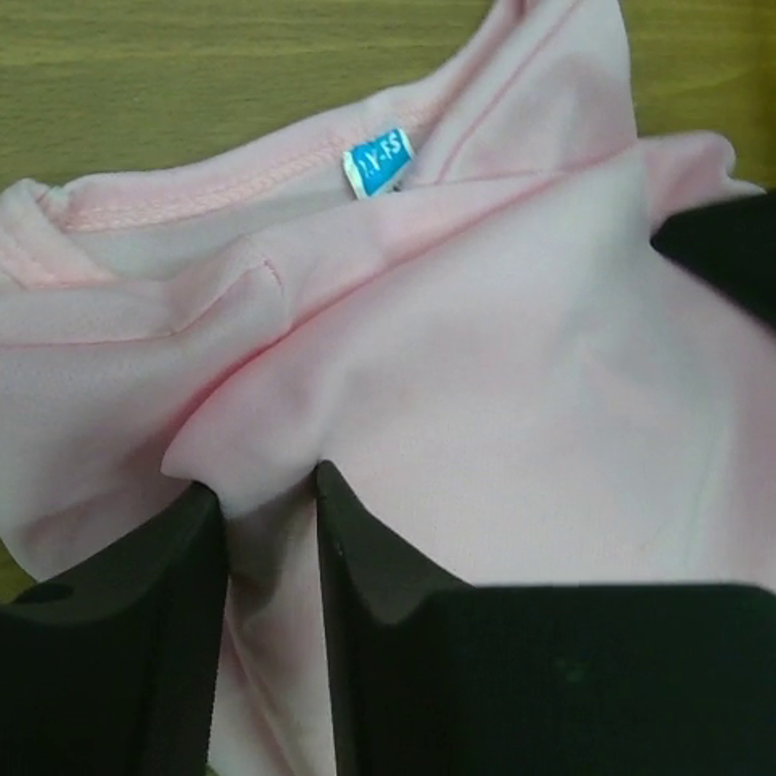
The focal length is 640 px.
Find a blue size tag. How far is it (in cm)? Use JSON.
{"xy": [375, 165], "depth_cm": 17.3}
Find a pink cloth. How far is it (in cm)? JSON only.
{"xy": [532, 395], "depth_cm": 18.5}
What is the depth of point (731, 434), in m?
0.23
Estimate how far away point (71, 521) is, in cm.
13.6
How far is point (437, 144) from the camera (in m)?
0.18
